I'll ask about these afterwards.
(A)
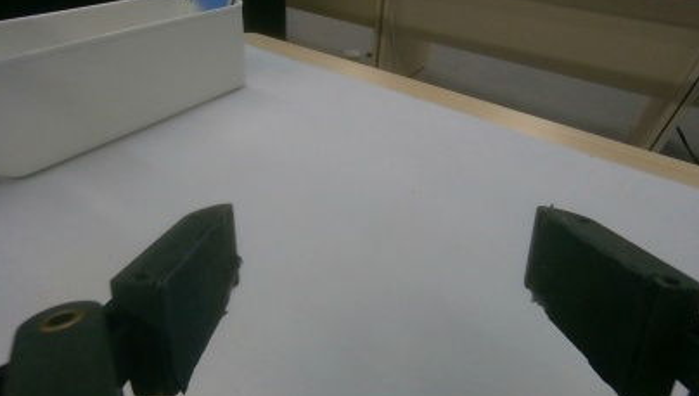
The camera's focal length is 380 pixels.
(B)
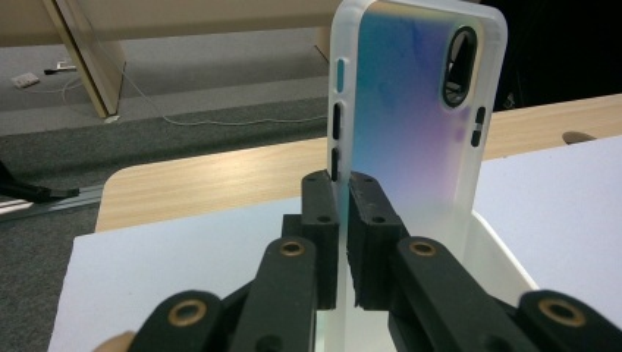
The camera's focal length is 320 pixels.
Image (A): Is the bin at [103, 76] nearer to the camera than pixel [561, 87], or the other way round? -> bin at [103, 76]
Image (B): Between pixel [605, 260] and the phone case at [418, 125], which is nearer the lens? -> phone case at [418, 125]
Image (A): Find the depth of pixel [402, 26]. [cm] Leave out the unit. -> 176.6
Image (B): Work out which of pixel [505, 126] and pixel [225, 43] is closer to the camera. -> pixel [505, 126]
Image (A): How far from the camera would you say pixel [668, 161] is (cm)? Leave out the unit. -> 41.4
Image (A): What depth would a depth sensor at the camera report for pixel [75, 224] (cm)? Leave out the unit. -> 27.4
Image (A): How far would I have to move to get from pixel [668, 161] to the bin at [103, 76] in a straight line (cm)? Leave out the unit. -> 57.6
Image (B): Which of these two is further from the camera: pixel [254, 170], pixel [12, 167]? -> pixel [12, 167]
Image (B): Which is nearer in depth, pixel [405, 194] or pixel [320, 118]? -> pixel [405, 194]
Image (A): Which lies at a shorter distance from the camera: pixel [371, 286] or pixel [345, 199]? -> pixel [371, 286]
